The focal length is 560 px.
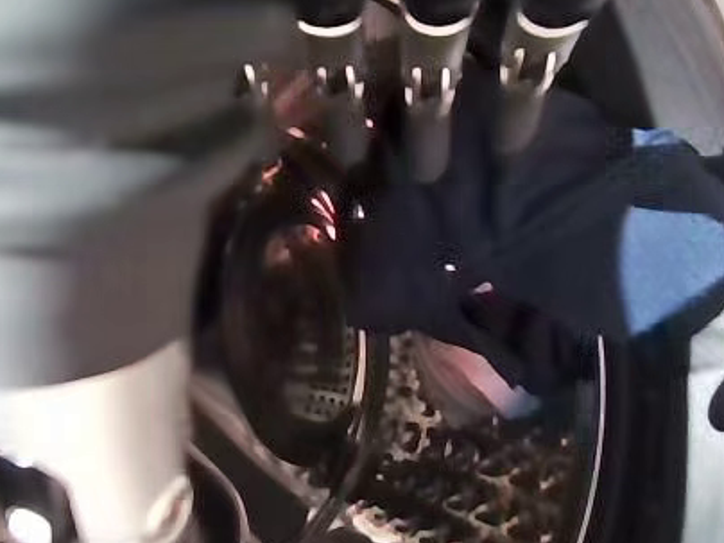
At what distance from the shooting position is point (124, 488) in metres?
0.084

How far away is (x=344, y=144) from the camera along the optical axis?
0.197m

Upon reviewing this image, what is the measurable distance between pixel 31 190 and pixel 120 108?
12 millimetres

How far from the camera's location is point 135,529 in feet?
0.309

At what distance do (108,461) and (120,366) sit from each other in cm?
2.0

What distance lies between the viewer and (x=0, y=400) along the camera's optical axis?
0.067 m

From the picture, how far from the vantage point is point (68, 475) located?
79 mm

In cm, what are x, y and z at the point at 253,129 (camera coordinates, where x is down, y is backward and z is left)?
(-1.7, -6.8, 1.3)

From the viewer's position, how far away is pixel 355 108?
158mm

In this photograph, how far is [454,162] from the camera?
0.769 ft

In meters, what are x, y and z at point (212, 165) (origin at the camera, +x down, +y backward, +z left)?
(-0.011, -0.062, 0.016)

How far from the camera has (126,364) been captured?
66 millimetres

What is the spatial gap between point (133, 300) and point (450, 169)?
19.2 centimetres
